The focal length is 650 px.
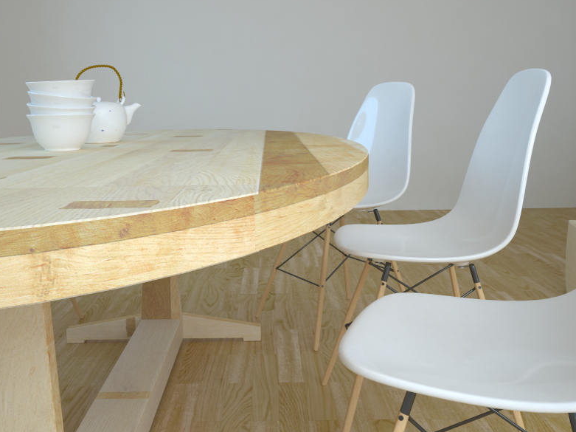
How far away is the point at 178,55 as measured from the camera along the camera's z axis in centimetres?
477

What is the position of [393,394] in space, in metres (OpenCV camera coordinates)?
(0.30, 0.50, 1.91)

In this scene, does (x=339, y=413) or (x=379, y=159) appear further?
(x=379, y=159)

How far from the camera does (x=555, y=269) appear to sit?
327 centimetres

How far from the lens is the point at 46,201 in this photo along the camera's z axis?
0.68 meters

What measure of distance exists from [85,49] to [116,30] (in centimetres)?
27

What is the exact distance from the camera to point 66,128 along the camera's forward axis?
1.40m

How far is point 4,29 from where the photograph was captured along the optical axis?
15.4ft

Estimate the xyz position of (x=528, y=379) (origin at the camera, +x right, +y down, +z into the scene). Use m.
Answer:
(0.32, 0.22, 0.91)

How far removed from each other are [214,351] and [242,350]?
94 millimetres

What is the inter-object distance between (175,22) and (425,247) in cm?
357

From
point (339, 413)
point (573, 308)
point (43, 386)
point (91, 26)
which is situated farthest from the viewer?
point (91, 26)

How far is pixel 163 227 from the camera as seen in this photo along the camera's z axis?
0.62 m

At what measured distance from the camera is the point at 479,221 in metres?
1.76

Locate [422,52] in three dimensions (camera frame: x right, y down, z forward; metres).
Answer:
(1.00, -1.22, 4.82)

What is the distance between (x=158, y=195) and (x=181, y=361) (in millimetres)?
1531

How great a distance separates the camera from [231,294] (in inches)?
113

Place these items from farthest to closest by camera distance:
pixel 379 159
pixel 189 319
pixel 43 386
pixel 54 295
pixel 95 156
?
pixel 379 159
pixel 189 319
pixel 95 156
pixel 43 386
pixel 54 295

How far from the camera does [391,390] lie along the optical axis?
194 centimetres

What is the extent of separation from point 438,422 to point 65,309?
1598 mm

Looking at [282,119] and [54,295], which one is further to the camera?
[282,119]

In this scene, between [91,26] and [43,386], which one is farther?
[91,26]

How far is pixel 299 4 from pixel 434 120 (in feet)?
4.36
